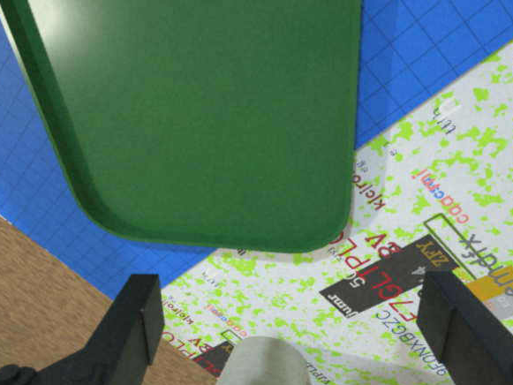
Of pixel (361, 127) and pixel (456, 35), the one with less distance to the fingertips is pixel (361, 127).
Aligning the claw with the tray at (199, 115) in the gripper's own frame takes 41 mm left and 38 mm up.
